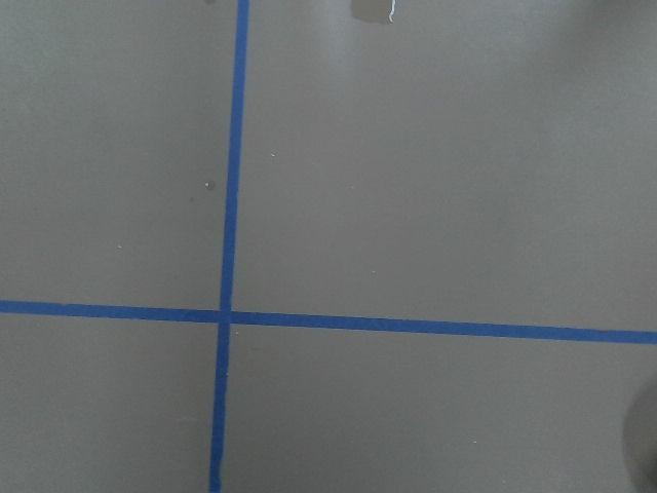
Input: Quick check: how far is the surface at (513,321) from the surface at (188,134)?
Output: 31.2 cm
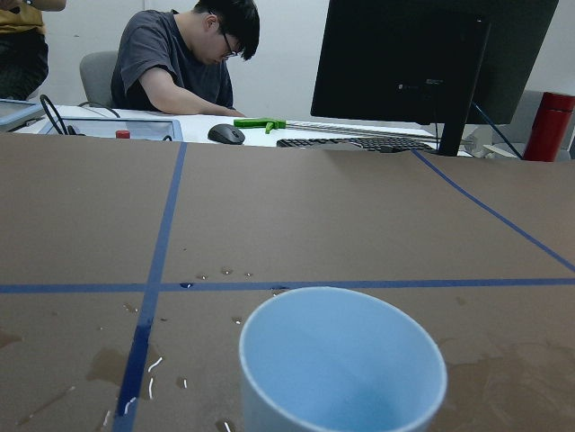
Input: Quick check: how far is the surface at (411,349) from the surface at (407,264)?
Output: 22.2 cm
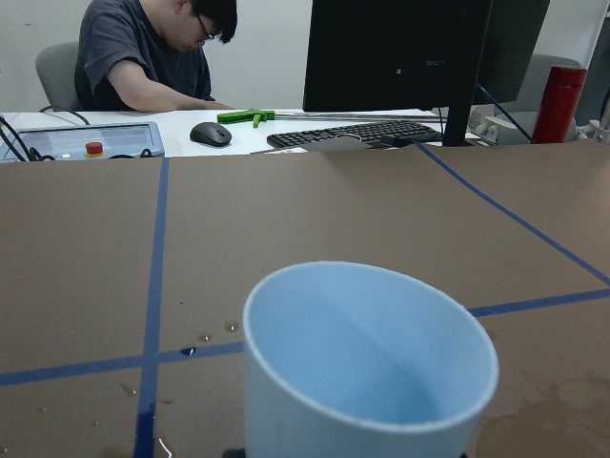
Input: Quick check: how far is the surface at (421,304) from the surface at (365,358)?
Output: 3.1 cm
